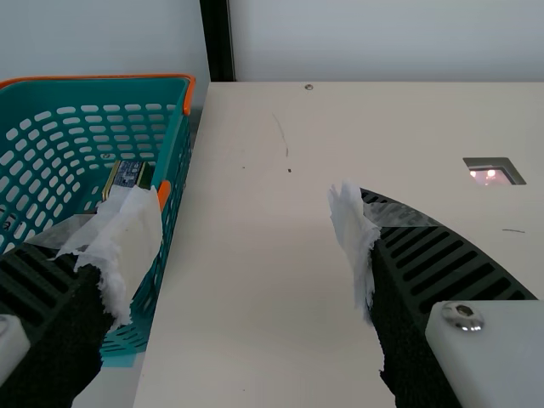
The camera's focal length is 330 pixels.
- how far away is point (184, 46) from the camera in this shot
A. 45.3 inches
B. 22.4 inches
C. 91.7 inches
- B.
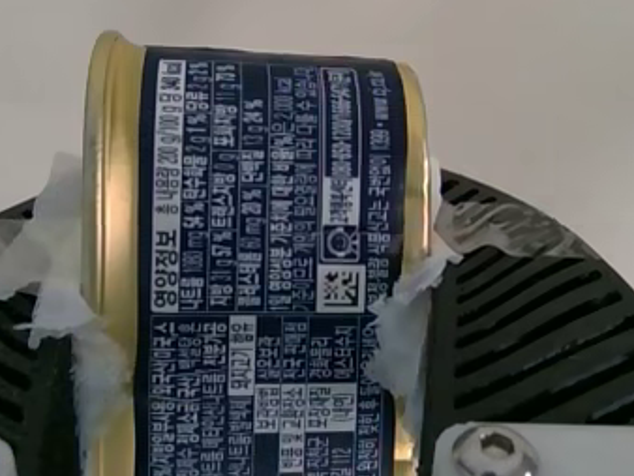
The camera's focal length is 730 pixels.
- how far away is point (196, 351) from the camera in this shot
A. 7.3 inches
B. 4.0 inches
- B.
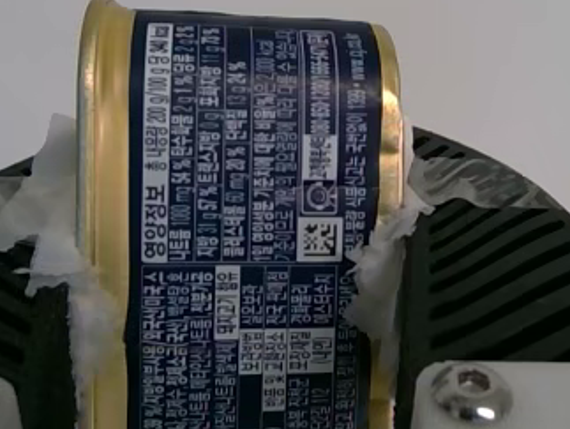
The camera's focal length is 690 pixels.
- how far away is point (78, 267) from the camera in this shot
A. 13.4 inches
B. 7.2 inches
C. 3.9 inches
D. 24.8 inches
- C.
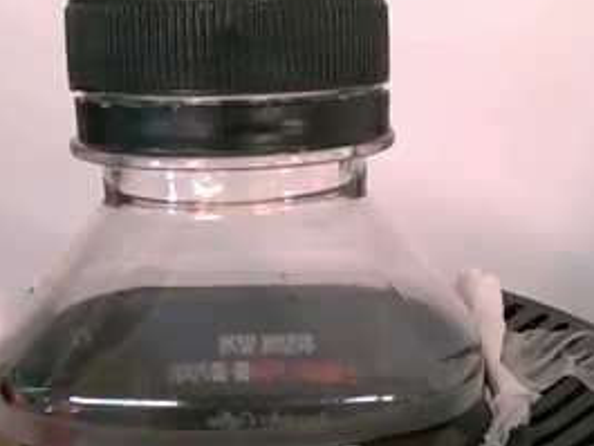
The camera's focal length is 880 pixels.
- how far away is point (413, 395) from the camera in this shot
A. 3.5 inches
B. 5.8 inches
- A.
